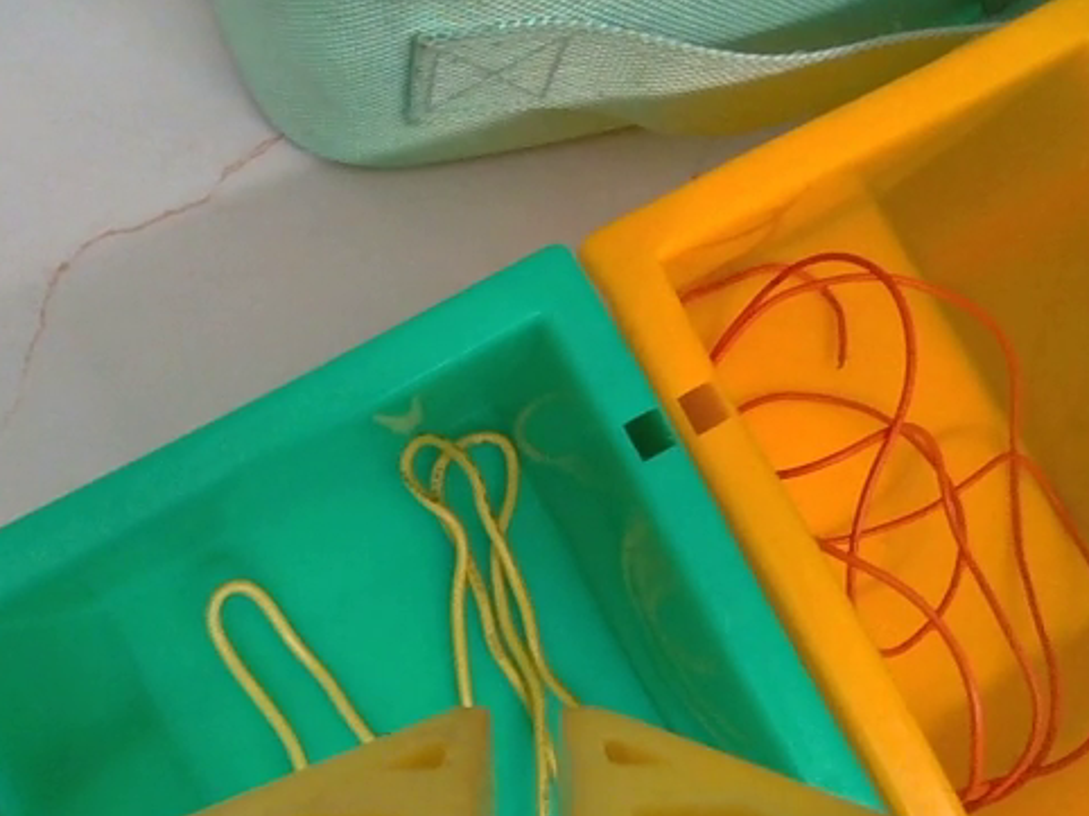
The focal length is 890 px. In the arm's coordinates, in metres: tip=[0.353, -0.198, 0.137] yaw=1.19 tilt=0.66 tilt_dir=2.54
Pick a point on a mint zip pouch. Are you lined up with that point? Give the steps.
Mint zip pouch: at (410, 23)
Going straight down, the gripper lands at: (442, 670)
Gap right in the image ≈ -0.011 m
Gap up in the image ≈ 0.118 m
Image right, in the arm's axes = (cos(yaw), sin(yaw)) = (cos(1.19), sin(1.19)) = (0.372, 0.928)
Image up, in the arm's axes = (-sin(yaw), cos(yaw)) = (-0.928, 0.372)
Move = gap right * image right + gap up * image up = -0.011 * (0.372, 0.928) + 0.118 * (-0.928, 0.372) = (-0.114, 0.034) m
Goal = tip + move = (0.353, -0.198) + (-0.114, 0.034) = (0.239, -0.164) m
Length of the move = sqrt((-0.114)^2 + 0.034^2) = 0.119 m
Lined up (within 0.02 m)? 0.119 >= 0.02, so no
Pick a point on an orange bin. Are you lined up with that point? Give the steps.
Orange bin: at (1033, 175)
Going straight down, the gripper lands at: (442, 670)
Gap right in the image ≈ 0.123 m
Gap up in the image ≈ 0.103 m
Image right, in the arm's axes = (cos(yaw), sin(yaw)) = (cos(1.19), sin(1.19)) = (0.372, 0.928)
Image up, in the arm's axes = (-sin(yaw), cos(yaw)) = (-0.928, 0.372)
Move = gap right * image right + gap up * image up = 0.123 * (0.372, 0.928) + 0.103 * (-0.928, 0.372) = (-0.050, 0.152) m
Goal = tip + move = (0.353, -0.198) + (-0.050, 0.152) = (0.303, -0.046) m
Length of the move = sqrt((-0.050)^2 + 0.152^2) = 0.160 m
Lined up (within 0.02 m)? 0.160 >= 0.02, so no
